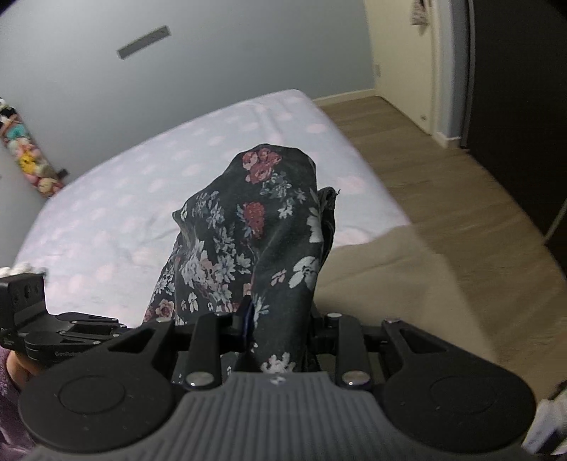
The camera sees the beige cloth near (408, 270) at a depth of 44.6 cm.
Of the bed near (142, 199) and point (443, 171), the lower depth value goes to the bed near (142, 199).
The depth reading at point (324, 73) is 187.8 cm.
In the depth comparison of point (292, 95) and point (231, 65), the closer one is point (292, 95).
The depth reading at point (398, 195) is 126.4 cm.
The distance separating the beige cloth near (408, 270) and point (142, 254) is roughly 64.9 cm.
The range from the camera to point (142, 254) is 66.4 cm.
